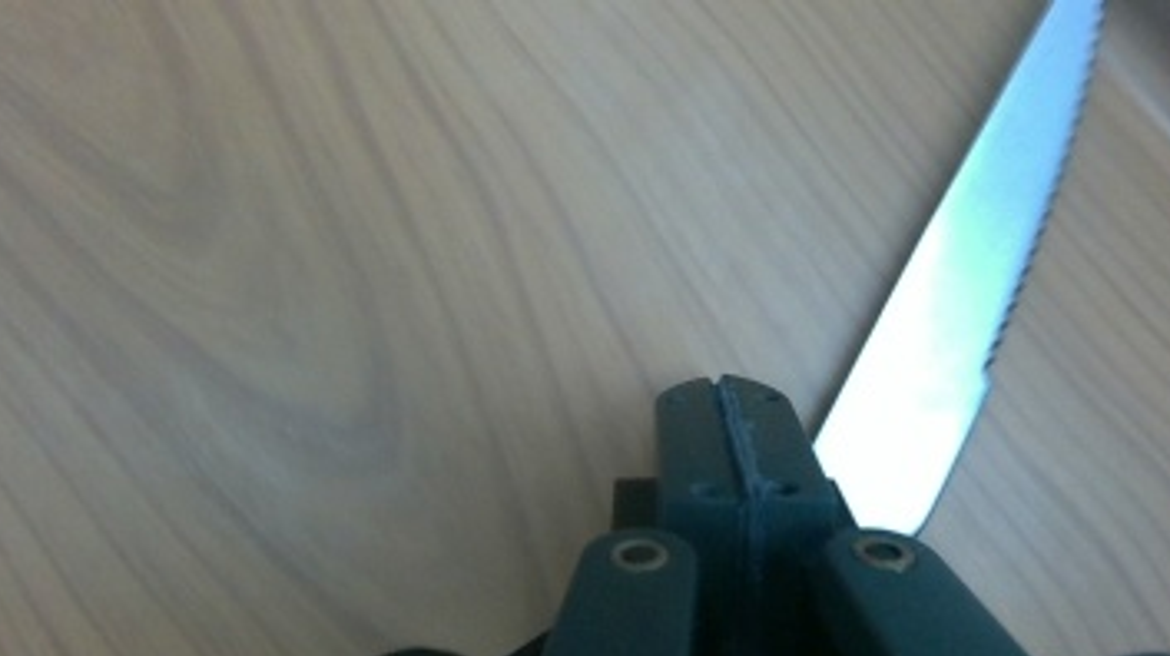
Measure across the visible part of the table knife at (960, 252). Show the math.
Actual size ≈ 1.8 cm
Edges: (921, 233), (1022, 284)
Size in pixels = √((1022 - 921)² + (284 - 233)²) = 113 px
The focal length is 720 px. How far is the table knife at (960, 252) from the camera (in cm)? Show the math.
Depth = focal length · actual size / size in pixels = 720 · 1.8 / 113 = 11.5 cm
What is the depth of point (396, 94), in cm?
11.8
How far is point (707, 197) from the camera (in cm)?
11.6
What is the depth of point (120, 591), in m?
0.113
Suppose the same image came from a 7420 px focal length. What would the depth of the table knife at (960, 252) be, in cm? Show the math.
Depth = focal length · actual size / size in pixels = 7420 · 1.8 / 113 = 118.2 cm
